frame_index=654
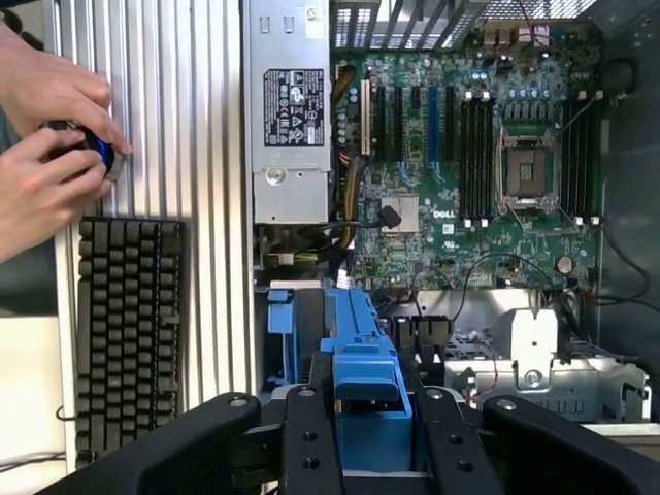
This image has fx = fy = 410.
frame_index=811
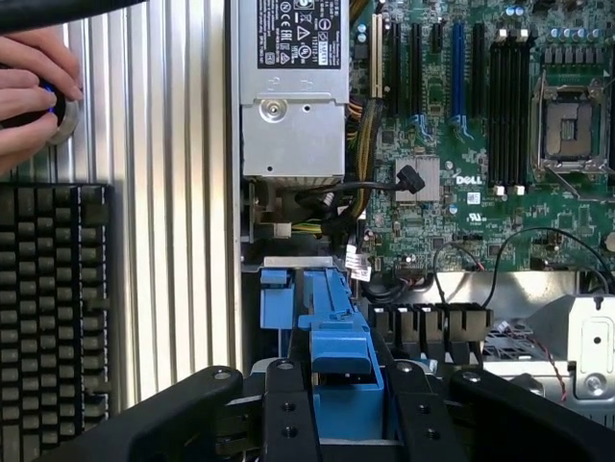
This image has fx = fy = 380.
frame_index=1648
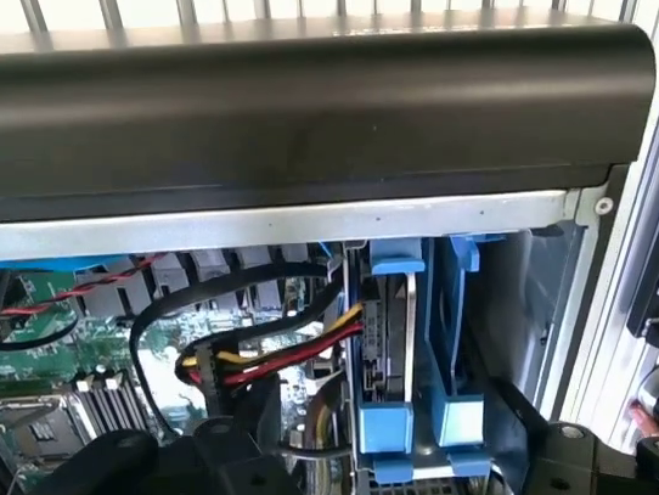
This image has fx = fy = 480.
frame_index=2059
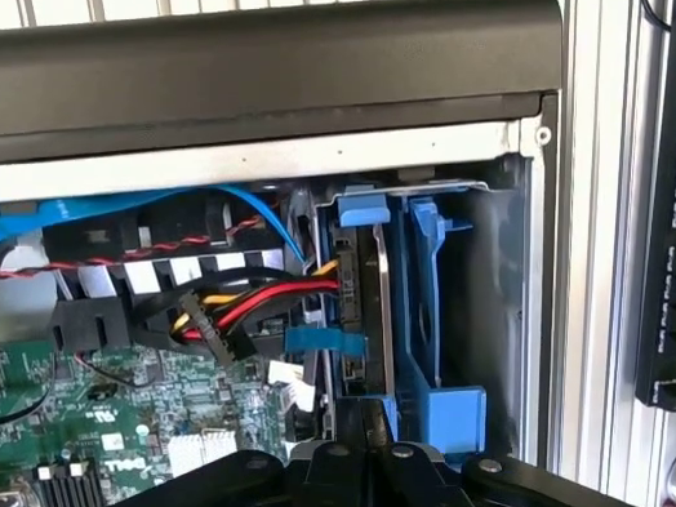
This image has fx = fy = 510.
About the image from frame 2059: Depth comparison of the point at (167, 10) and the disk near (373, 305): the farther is the point at (167, 10).
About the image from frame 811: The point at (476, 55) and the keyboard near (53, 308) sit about 0.486 m from each other.
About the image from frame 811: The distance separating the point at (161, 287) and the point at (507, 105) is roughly 0.402 m.
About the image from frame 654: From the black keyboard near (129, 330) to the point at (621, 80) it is 0.640 m.
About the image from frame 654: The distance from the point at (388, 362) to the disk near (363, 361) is 0.007 m.
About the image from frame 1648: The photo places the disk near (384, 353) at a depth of 0.178 m.
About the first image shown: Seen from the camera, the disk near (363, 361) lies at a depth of 0.119 m.
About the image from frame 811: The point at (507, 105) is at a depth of 0.375 m.
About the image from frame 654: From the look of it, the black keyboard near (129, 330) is 0.484 m from the camera.
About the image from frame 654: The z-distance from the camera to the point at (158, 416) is 0.495 m.
